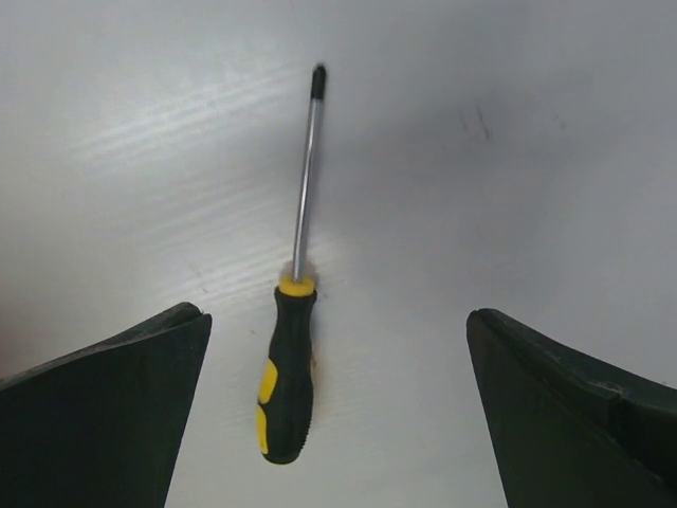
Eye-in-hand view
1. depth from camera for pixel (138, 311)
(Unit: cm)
Approximately 24.2 centimeters.
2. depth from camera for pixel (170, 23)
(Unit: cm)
Approximately 19.2 centimeters.
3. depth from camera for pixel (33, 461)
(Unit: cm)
Approximately 6.7 centimeters.
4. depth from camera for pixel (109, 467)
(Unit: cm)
Approximately 8.8 centimeters.
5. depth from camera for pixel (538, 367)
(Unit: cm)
Approximately 9.4 centimeters.
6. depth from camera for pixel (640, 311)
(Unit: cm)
Approximately 24.4 centimeters.
